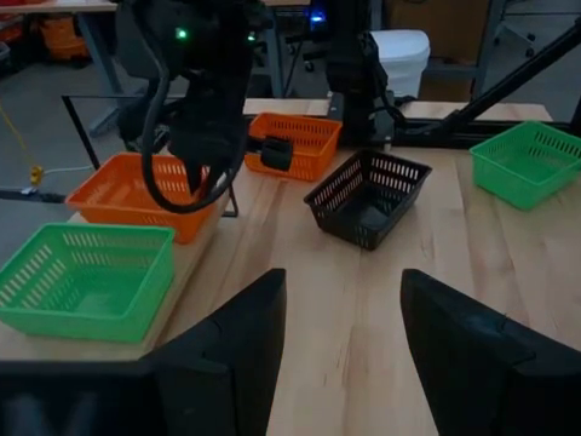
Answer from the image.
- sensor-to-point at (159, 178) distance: 53.9 cm
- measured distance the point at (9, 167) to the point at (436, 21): 266.7 cm
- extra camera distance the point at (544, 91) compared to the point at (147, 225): 214.8 cm
